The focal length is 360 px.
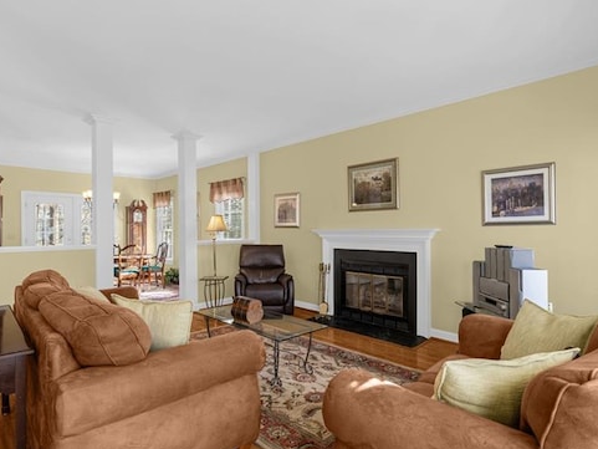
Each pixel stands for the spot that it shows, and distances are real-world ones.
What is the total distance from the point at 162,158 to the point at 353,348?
4.98 metres

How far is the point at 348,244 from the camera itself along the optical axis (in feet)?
15.6

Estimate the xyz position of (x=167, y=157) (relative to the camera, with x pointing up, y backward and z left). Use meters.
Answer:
(1.24, -6.50, 2.46)

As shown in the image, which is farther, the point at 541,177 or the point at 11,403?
the point at 541,177

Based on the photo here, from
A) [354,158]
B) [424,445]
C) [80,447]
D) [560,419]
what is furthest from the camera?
[354,158]

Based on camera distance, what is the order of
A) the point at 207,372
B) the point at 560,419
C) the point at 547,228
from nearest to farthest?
the point at 560,419 → the point at 207,372 → the point at 547,228

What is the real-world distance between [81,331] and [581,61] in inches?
158

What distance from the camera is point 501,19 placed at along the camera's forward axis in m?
2.52

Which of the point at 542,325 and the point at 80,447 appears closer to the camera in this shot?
the point at 80,447

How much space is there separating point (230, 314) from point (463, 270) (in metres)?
2.41

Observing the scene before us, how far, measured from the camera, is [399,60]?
10.0 feet

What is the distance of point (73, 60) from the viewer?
2.76 metres

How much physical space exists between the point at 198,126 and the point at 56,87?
5.55 feet

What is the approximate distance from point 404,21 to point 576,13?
1074 millimetres

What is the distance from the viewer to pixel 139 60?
283 centimetres

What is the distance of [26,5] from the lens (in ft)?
6.85

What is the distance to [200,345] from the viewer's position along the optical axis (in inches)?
64.0

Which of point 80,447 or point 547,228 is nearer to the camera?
point 80,447

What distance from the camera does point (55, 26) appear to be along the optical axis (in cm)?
230

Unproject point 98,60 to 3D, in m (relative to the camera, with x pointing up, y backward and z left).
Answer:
(1.32, -2.79, 1.61)

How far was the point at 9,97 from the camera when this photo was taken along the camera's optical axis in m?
3.48

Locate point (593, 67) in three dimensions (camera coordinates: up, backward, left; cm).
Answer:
(127, -317, -238)

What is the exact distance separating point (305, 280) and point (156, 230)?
4824mm
